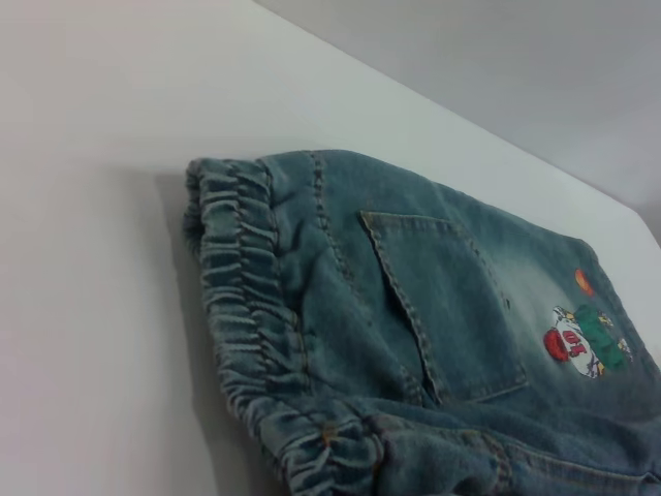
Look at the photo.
[request] Depth ordering question: the surface at (464, 61) in front of the surface at (66, 361) relative to the camera?
[a] Yes
[b] No
[reply] [b]
[request] Looking at this photo, what's the depth of the gathered waist at pixel (249, 311)?
[a] 564 millimeters
[b] 287 millimeters
[c] 146 millimeters
[reply] [b]
[request] How much distance separates the camera from the surface at (453, 246)?
[a] 447 millimeters
[b] 830 millimeters
[reply] [a]
[request] Could you estimate how far the surface at (423, 304) is from the camera?
[a] 260 millimeters
[b] 394 millimeters
[reply] [b]
